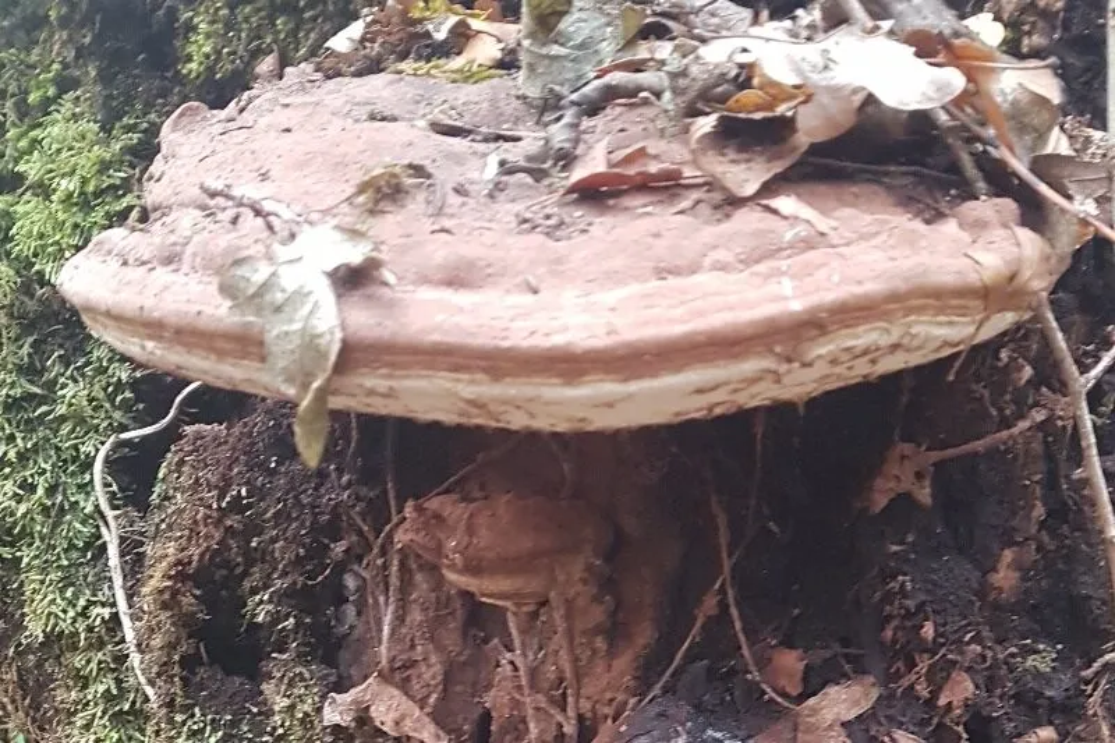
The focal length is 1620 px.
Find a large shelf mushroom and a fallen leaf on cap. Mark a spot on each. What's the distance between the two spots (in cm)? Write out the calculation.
Large shelf mushroom: pixel (547, 310), depth ≈ 47.7 cm
Fallen leaf on cap: pixel (845, 74), depth ≈ 51.6 cm
Difference in the image plane ≈ 12.2 cm
Depth difference = 51.6 - 47.7 = 3.9 cm
Total distance = √(difference in the image plane² + depth difference²) = √(12.2² + 3.9²) = 12.8 cm
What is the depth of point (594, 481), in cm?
67.8
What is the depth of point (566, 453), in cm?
66.8
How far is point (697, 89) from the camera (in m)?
0.560
